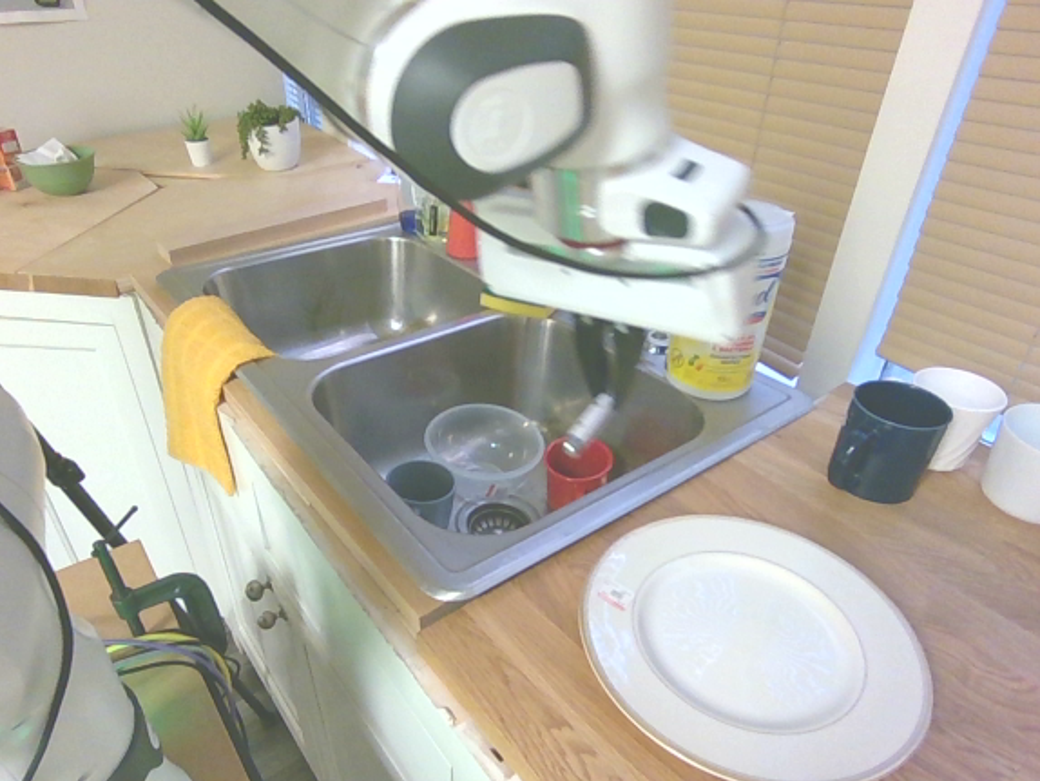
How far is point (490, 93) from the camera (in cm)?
32.8
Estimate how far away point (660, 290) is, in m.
0.46
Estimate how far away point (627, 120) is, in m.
0.39
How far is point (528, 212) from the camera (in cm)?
48.3
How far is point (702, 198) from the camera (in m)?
0.40
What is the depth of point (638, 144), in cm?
39.6
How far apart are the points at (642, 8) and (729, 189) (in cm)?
10.7
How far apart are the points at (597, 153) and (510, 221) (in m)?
0.11
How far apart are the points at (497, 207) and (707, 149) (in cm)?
14.2
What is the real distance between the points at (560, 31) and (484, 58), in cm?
4.1
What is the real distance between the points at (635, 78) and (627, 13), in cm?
3.2
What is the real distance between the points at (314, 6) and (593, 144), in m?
0.17
